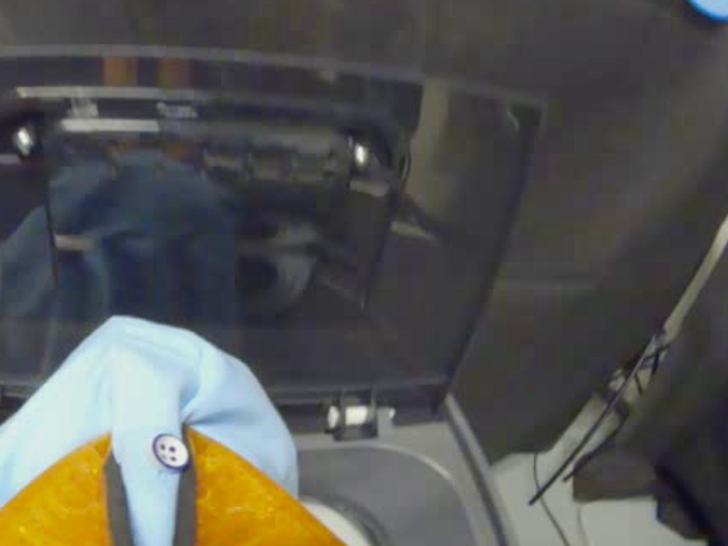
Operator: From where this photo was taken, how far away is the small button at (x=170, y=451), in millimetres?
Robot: ~111 millimetres.
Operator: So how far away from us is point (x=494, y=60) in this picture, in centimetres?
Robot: ~44.8 centimetres.
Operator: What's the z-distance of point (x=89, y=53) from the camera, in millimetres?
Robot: ~185 millimetres.
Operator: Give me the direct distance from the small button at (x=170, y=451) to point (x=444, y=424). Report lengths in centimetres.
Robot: ~27.0 centimetres.
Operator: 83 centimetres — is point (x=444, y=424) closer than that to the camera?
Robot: Yes.
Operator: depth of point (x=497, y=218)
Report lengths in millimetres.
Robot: ~299 millimetres.
